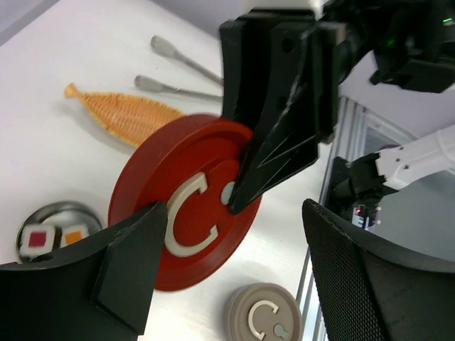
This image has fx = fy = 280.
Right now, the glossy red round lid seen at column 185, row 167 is 0.034 metres from the gripper tips.
